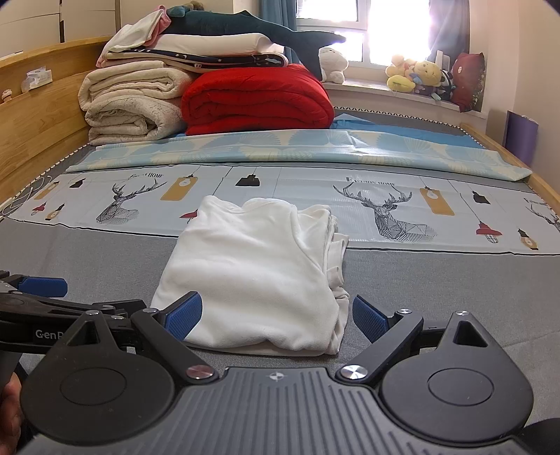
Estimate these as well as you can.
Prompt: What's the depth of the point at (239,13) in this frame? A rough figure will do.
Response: 844mm.

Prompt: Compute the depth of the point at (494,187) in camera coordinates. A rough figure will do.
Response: 612mm.

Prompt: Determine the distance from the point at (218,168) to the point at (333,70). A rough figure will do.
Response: 1037mm.

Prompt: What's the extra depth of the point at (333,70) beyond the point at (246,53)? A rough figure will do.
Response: 412mm.

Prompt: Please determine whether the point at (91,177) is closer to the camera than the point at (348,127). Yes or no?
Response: Yes.

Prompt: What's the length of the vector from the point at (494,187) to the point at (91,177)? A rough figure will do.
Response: 1338mm.

